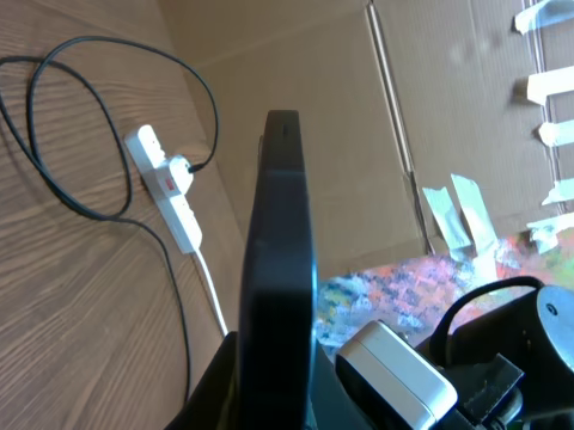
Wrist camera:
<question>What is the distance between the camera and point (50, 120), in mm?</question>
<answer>Close to 381 millimeters.</answer>
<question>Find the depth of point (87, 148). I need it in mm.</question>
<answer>Depth: 433 millimeters.</answer>
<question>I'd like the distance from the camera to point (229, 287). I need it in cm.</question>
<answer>The depth is 79.0 centimeters.</answer>
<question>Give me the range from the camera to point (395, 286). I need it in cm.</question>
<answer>About 104.5 centimeters from the camera.</answer>
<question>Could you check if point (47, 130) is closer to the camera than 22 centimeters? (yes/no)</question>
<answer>no</answer>
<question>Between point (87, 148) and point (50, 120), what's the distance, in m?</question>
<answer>Somewhere around 0.057 meters.</answer>
